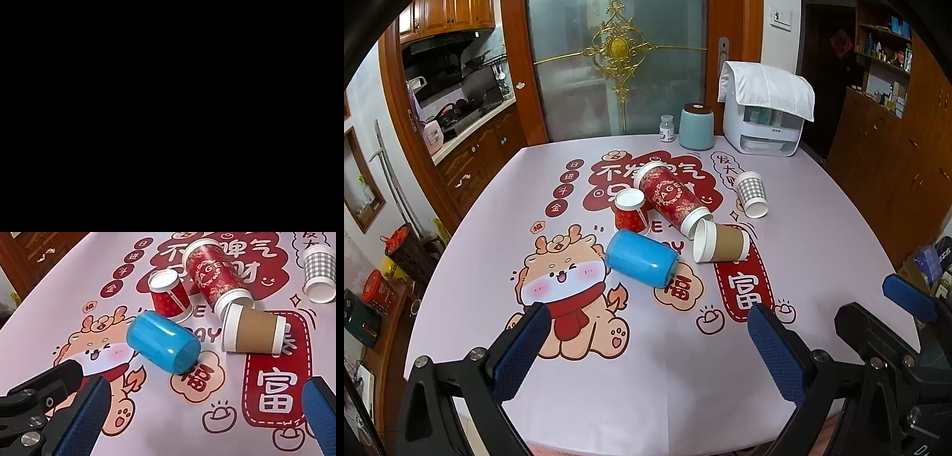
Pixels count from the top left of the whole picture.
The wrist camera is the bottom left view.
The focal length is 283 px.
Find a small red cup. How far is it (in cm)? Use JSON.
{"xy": [168, 292], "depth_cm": 46.3}
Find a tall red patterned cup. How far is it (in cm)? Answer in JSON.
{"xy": [216, 276], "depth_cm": 46.1}
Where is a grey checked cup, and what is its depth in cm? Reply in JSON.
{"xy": [321, 273], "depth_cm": 43.9}
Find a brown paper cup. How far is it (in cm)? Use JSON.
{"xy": [254, 334], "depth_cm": 37.9}
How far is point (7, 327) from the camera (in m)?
0.609
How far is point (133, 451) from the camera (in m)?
0.329
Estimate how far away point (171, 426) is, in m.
0.351
